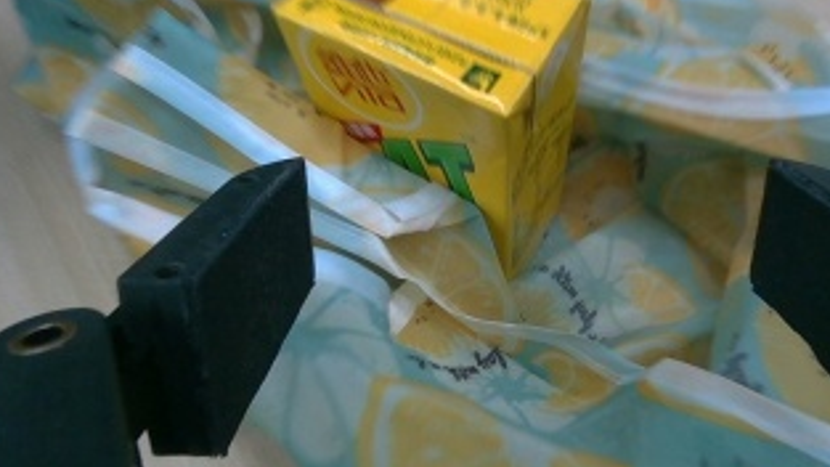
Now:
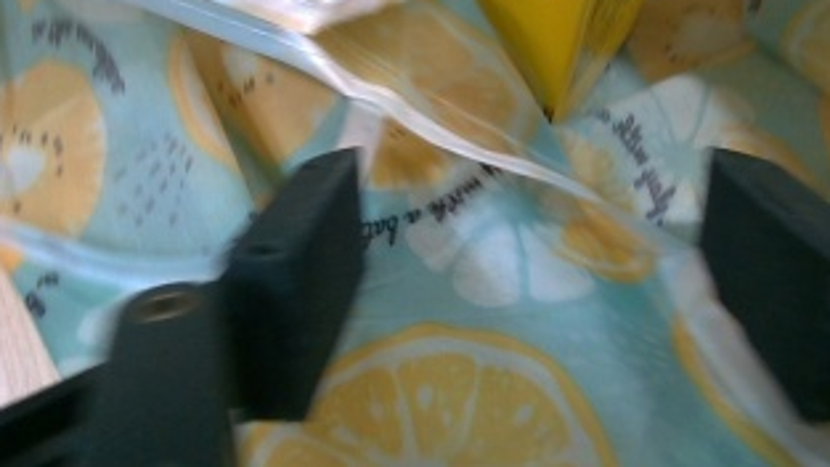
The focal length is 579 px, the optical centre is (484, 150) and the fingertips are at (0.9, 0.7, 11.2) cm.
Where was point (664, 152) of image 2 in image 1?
[587, 287]
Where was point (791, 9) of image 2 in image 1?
[662, 179]
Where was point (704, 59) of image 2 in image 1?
[609, 220]
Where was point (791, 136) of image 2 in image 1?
[669, 267]
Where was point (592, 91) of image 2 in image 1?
[535, 254]
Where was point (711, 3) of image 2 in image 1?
[613, 178]
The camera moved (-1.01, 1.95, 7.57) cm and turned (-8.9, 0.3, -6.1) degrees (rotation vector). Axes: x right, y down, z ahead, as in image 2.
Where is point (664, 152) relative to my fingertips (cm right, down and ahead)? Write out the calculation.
Match in image 1: (587, 287)
Lens distortion: small
With the camera's turn undone = (587, 287) rotated by (8.9, -0.3, 6.1) degrees = (571, 204)
Parallax in x = 571 − 664 = -93 px
Pixels from centre = 571 − 484 = 87 px
Depth = (focal length × move right − pixels from centre × move ahead) ÷ parallax = (579 × (-1.01) − 87 × 7.57) ÷ (-93) = (-584.79 − 658.59) ÷ (-93) = -1243.38 ÷ (-93) = 13.4 cm
Right of the camera = (x − centre x) × depth ÷ focal length = (664 − 484) × 13.4 ÷ 579 = 4.2 cm
Down from the camera = (y − centre y) × depth ÷ focal length = (152 − 150) × 13.4 ÷ 579 = 0.0 cm
Offset = (right, down, depth) − fingertips = (4.2, 0.0, 13.4) − (0.9, 0.7, 11.2) = (3.3, -0.7, 2.2) cm
Would closing now pinch that exact spot? no
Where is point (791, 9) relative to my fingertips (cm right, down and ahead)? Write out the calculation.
Match in image 1: (662, 179)
Lens distortion: small
With the camera's turn undone = (662, 179) rotated by (8.9, -0.3, 6.1) degrees = (660, 108)
Parallax in x = 660 − 791 = -131 px
Pixels from centre = 660 − 484 = 176 px
Depth = (focal length × move right − pixels from centre × move ahead) ÷ parallax = (579 × (-1.01) − 176 × 7.57) ÷ (-131) = (-584.79 − 1332.32) ÷ (-131) = -1917.11 ÷ (-131) = 14.6 cm
Right of the camera = (x − centre x) × depth ÷ focal length = (791 − 484) × 14.6 ÷ 579 = 7.7 cm
Down from the camera = (y − centre y) × depth ÷ focal length = (9 − 150) × 14.6 ÷ 579 = -3.6 cm
Offset = (right, down, depth) − fingertips = (7.7, -3.6, 14.6) − (0.9, 0.7, 11.2) = (6.8, -4.3, 3.4) cm
Would closing now pinch that exact spot? no
